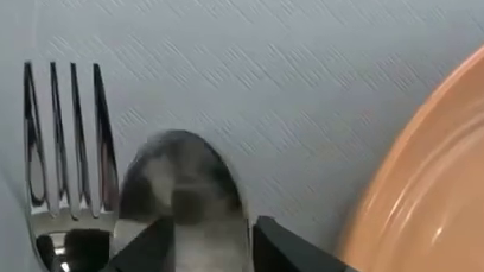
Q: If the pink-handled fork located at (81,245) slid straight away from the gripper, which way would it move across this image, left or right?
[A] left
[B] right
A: [A] left
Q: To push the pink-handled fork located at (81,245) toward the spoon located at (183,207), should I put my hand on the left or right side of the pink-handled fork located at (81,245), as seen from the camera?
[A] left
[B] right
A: [A] left
